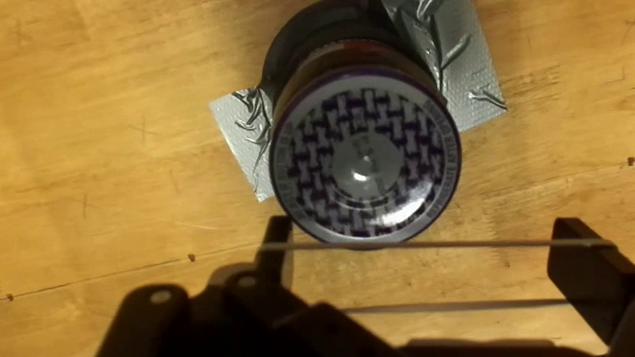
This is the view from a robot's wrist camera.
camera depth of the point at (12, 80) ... 0.290 m.
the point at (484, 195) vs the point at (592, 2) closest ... The point at (592, 2).
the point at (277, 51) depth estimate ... 0.272 m.
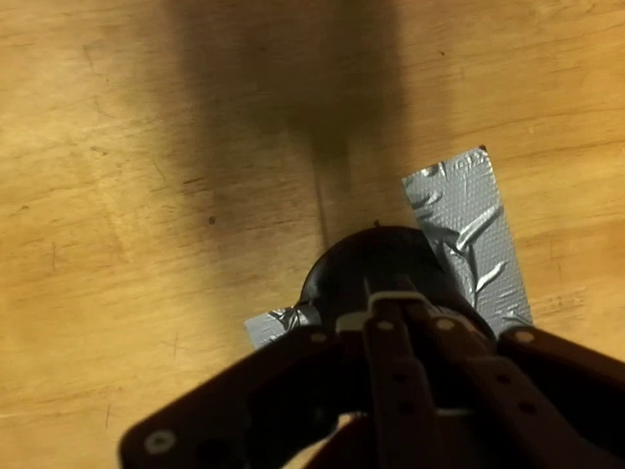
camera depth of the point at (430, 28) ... 0.235 m.
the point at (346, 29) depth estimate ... 0.232 m.
